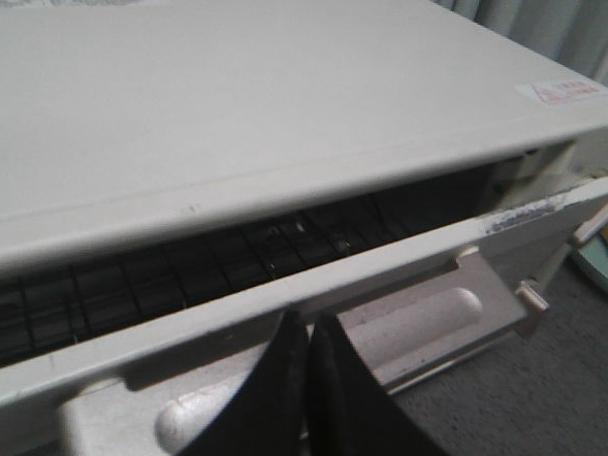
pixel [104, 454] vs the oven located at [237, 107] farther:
oven located at [237, 107]
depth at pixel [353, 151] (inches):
8.2
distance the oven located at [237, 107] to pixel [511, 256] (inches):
5.7
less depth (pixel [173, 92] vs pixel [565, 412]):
pixel [173, 92]
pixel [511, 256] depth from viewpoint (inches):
9.4
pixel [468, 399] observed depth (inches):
12.4
